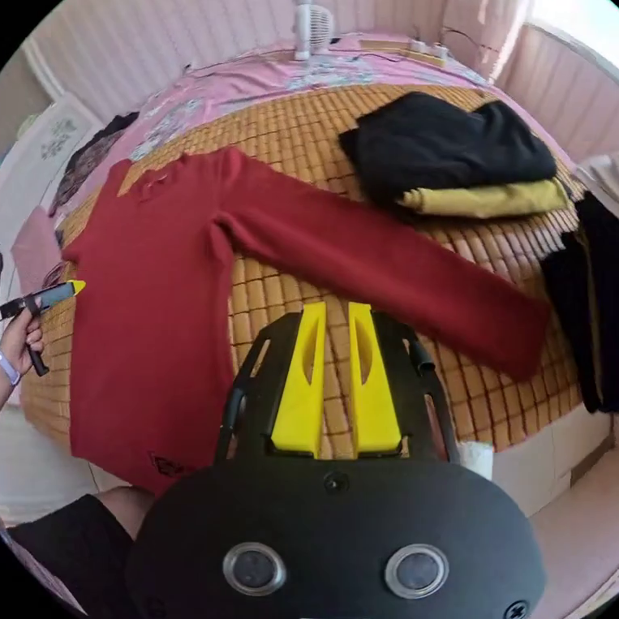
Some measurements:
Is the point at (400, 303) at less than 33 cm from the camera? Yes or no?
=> yes
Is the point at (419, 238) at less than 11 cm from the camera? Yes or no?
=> no
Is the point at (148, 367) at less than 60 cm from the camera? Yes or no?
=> yes
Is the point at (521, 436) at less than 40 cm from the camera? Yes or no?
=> yes
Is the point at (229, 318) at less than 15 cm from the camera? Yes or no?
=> no
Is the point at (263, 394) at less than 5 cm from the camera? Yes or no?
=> no
